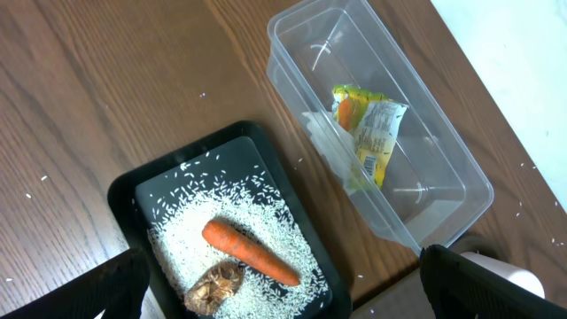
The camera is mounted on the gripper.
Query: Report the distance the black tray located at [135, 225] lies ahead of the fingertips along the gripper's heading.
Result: 19 cm
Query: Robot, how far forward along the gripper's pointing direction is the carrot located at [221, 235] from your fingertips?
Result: 19 cm
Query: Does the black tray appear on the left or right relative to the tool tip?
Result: left
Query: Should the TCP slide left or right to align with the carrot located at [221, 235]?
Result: left
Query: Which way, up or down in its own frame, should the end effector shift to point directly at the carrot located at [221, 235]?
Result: down
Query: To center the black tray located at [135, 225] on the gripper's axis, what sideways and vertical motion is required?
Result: left 17 cm / down 14 cm
